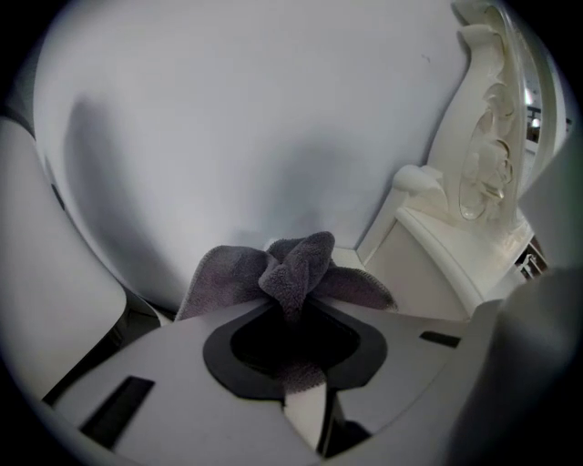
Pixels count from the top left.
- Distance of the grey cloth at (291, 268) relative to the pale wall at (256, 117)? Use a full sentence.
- The vector from the pale wall at (256, 117) to the grey cloth at (291, 268) has a length of 127 mm.
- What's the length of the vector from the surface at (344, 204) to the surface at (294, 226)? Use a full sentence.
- Going straight from the surface at (344, 204) to the surface at (294, 226) covers 62 mm.
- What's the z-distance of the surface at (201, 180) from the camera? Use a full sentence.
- The z-distance from the camera to the surface at (201, 180) is 128 mm.
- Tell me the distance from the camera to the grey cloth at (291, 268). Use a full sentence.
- The grey cloth at (291, 268) has a depth from the camera of 97 mm.
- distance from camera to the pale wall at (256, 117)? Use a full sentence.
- The range from the camera to the pale wall at (256, 117) is 96 mm.
